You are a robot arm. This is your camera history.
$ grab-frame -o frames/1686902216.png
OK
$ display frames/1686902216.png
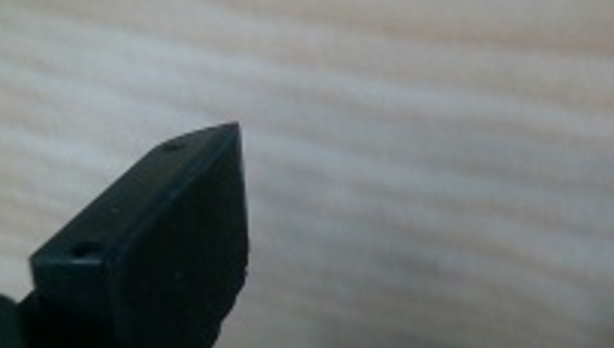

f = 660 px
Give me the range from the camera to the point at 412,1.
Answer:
approx. 6.2 inches
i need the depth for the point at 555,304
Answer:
approx. 4.8 inches
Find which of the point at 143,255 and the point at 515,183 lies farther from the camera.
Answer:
the point at 515,183
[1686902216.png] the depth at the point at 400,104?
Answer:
approx. 5.7 inches
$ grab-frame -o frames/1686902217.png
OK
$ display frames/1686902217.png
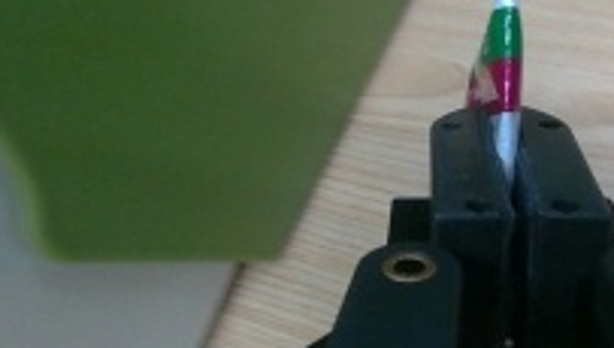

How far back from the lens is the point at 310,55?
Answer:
approx. 6.3 inches
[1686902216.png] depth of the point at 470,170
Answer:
approx. 5.4 inches
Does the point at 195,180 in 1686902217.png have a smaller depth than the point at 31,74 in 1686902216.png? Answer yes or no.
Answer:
yes
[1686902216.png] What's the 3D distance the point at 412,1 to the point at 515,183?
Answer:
approx. 2.1 inches
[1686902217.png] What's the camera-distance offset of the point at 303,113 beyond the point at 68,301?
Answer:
approx. 1.8 inches
